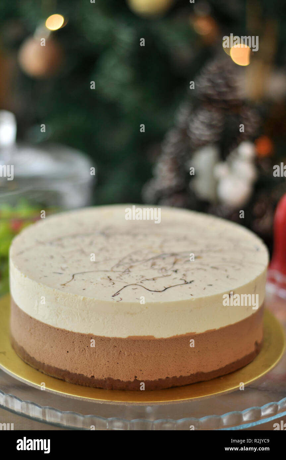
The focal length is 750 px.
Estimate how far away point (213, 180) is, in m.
1.014
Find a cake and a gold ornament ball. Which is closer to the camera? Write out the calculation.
Cake: at (137, 297), depth: about 68.7 cm
Gold ornament ball: at (39, 57), depth: about 105.1 cm
Depths: 68.7 < 105.1
Closer: cake
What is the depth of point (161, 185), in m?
1.053
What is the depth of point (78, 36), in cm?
114.1
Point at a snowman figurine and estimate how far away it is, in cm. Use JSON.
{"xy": [236, 175], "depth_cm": 98.5}
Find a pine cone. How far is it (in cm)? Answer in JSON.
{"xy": [219, 83], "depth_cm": 103.0}
